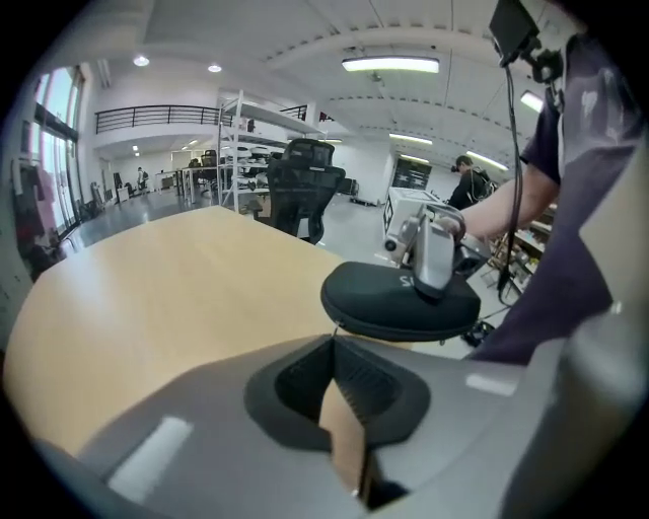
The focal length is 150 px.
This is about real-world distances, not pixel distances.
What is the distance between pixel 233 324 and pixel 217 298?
0.067m

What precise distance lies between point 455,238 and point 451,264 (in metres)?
0.082

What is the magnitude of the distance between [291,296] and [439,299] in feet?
0.725

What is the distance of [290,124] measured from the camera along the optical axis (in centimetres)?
212.9

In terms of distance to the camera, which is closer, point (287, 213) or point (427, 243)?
point (427, 243)

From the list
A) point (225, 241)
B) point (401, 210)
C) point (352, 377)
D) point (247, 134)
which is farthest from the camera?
point (247, 134)

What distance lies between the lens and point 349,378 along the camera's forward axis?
0.264 feet

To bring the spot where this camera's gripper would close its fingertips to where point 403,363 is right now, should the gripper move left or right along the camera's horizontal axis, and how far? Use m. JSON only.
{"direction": "right", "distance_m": 0.027}

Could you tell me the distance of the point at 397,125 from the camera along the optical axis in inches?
129.34

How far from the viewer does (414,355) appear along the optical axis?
6.4cm

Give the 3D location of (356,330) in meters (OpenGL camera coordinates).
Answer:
(0.021, -0.054, -0.106)

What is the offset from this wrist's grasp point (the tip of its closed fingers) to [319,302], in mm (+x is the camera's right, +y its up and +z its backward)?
(-23, -23, -145)

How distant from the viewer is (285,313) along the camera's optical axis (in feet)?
0.735

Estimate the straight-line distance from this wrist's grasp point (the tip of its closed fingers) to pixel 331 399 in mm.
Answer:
104

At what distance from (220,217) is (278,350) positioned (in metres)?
0.670

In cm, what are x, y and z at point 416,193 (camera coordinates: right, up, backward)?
(12.9, 9.7, -19.7)

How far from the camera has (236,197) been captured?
5.949 feet

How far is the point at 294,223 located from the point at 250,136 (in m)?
1.671

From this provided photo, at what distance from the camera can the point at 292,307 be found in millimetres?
237

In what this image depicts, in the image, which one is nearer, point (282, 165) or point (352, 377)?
point (352, 377)

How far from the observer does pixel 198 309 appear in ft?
0.635

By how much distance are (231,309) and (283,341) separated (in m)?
0.100

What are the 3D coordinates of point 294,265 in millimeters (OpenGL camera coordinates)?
(-77, -15, -339)

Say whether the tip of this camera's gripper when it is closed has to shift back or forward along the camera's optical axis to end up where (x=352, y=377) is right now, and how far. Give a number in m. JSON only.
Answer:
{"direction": "back", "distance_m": 0.032}

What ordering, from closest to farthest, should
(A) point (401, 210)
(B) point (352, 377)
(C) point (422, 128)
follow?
(B) point (352, 377) < (A) point (401, 210) < (C) point (422, 128)

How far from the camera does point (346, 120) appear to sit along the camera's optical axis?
357.9 cm
